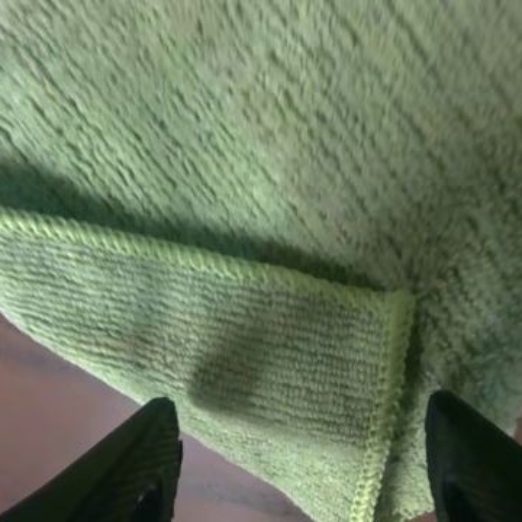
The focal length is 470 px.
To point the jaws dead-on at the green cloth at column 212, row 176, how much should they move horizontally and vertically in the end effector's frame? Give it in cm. Left by 1.7 cm; up by 4.5 cm
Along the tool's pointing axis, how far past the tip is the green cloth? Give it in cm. Approximately 2.7 cm
